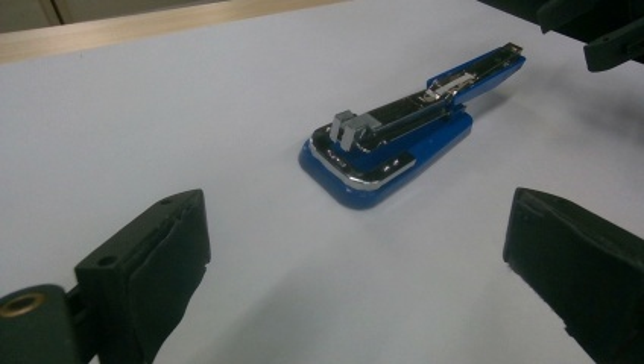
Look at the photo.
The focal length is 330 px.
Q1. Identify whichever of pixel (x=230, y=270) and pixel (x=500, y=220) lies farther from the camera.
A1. Seen from the camera, of pixel (x=230, y=270) and pixel (x=500, y=220) the further one is pixel (x=500, y=220).

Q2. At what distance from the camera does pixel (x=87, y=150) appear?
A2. Relative to the camera, pixel (x=87, y=150) sits at a depth of 18.3cm.

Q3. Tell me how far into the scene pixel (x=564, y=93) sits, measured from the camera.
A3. Measured from the camera, pixel (x=564, y=93) is 32.1cm away.

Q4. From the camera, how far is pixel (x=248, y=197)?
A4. Judging by eye, pixel (x=248, y=197) is 17.7cm from the camera.

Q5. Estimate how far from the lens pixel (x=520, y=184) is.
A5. Judging by eye, pixel (x=520, y=184) is 21.8cm from the camera.

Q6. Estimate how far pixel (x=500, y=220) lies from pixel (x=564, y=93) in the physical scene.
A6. As the crow flies, pixel (x=564, y=93) to pixel (x=500, y=220) is 21.5cm.

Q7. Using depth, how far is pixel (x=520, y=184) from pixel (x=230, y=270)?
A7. Measured in 3D, the distance from pixel (x=520, y=184) to pixel (x=230, y=270) is 19.0cm.

